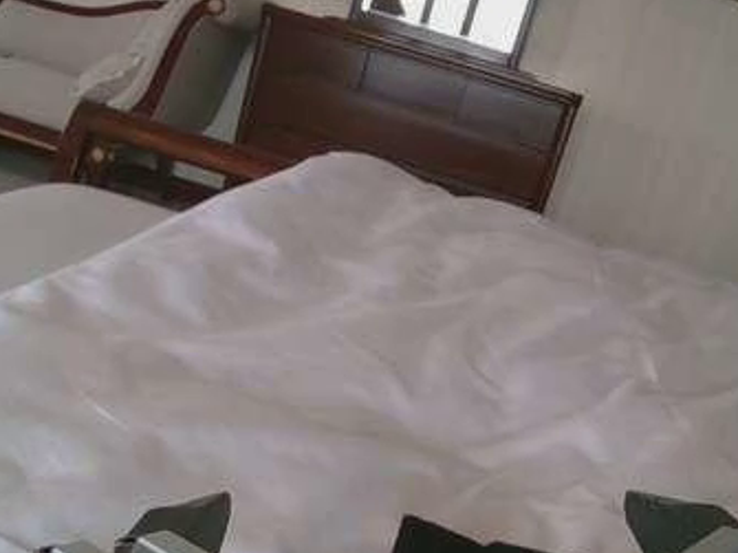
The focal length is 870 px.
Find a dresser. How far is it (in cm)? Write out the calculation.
Pixel: (479, 128)
Edge pixels: (252, 75), (565, 146)
Span in the image = √((565 - 252)² + (146 - 75)²) = 321 px
Real span ≈ 114.8 cm
Distance = focal length × real span / span in the image = 870 × 114.8 / 321 = 311.1 cm
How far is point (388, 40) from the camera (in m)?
3.05
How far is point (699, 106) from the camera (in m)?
3.43
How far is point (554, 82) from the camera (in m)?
3.47
